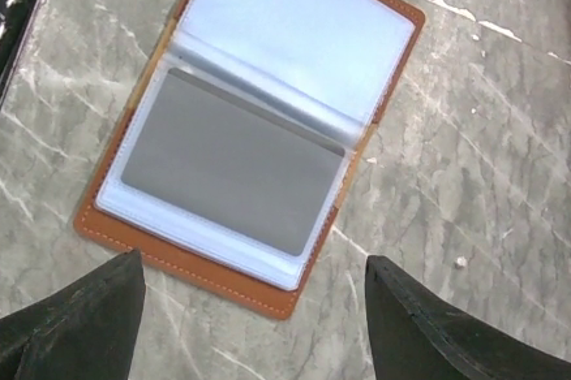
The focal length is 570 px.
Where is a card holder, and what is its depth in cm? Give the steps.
Position in the image: (256, 104)
Edge pixels: (162, 38), (371, 132)
Span in the image = sqrt((371 - 162)^2 + (132 - 38)^2) = 229 px
Real span: about 10.3 cm
Distance = focal length * real span / span in the image = 570 * 10.3 / 229 = 25.6 cm
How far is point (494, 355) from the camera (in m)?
0.082
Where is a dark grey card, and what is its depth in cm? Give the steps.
Position in the image: (226, 159)
Edge pixels: (145, 123), (326, 203)
Span in the image = sqrt((326 - 145)^2 + (203 - 123)^2) = 198 px
Real span: about 8.7 cm
Distance = focal length * real span / span in the image = 570 * 8.7 / 198 = 25.0 cm
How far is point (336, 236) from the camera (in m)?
0.268
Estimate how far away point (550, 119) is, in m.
0.288
